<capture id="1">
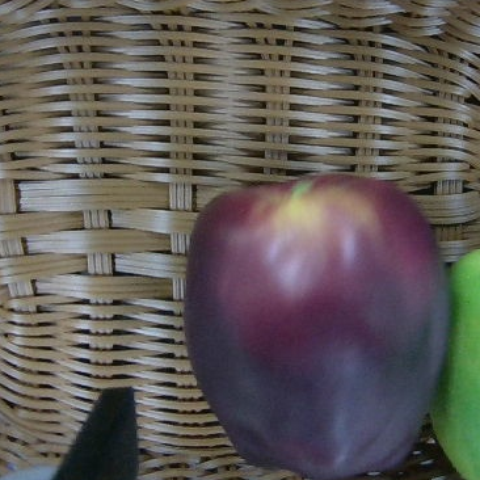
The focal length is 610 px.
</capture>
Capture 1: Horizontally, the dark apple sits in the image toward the right.
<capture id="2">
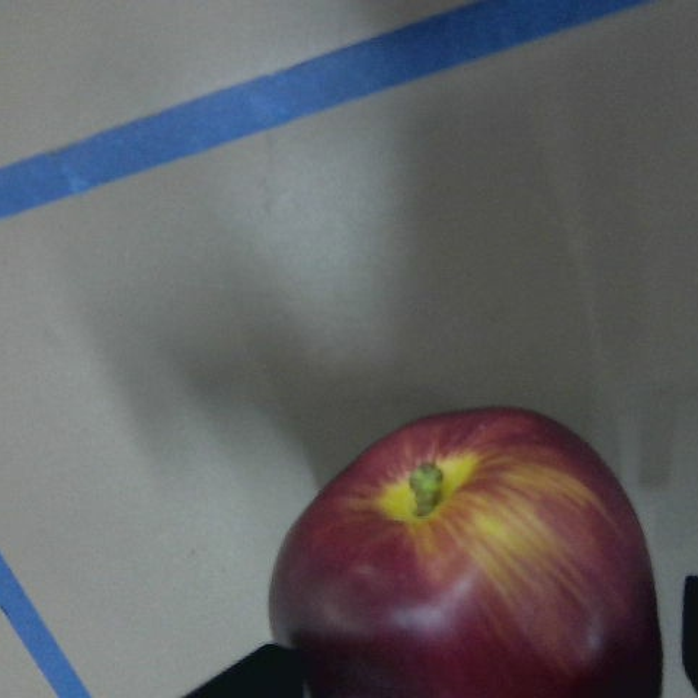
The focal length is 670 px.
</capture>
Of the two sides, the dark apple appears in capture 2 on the right.
